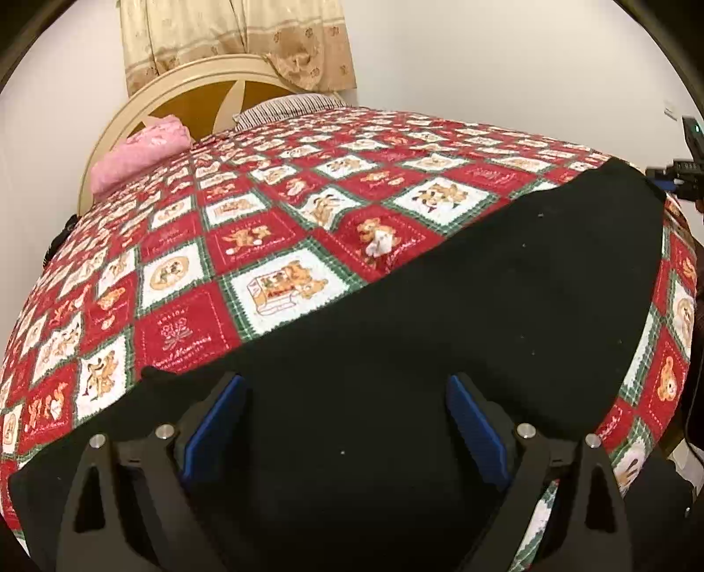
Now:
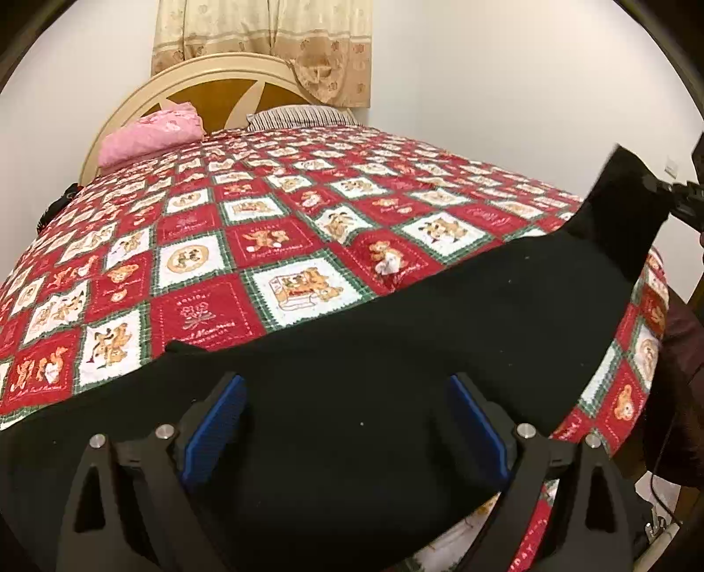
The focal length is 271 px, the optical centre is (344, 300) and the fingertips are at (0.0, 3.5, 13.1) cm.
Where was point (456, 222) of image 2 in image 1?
[454, 186]
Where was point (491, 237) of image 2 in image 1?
[496, 197]
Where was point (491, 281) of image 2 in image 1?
[496, 250]
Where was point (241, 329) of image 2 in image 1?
[217, 343]
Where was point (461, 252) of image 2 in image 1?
[463, 218]
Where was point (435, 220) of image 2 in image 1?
[431, 186]
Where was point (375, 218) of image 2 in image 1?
[364, 195]
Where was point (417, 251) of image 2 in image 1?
[412, 224]
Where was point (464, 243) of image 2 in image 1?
[466, 208]
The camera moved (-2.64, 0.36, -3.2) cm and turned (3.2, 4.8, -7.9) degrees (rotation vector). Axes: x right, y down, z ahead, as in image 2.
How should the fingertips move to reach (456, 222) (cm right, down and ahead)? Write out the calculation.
Match in image 1: (454, 186)
Lens distortion: too large to triangulate
Estimated depth ≈ 29.4 cm
Right of the camera ≈ 13.4 cm
Down from the camera ≈ -9.3 cm
Offset = (right, down, depth) - fingertips = (13.4, -9.3, 29.4) - (0.0, 3.5, 13.1) = (13.4, -12.8, 16.3) cm
Would closing now pinch that exact spot? no
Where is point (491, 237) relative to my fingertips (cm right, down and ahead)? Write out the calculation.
Match in image 1: (496, 197)
Lens distortion: too large to triangulate
Estimated depth ≈ 26.3 cm
Right of the camera ≈ 16.4 cm
Down from the camera ≈ -7.0 cm
Offset = (right, down, depth) - fingertips = (16.4, -7.0, 26.3) - (0.0, 3.5, 13.1) = (16.4, -10.5, 13.2) cm
Would closing now pinch that exact spot? no
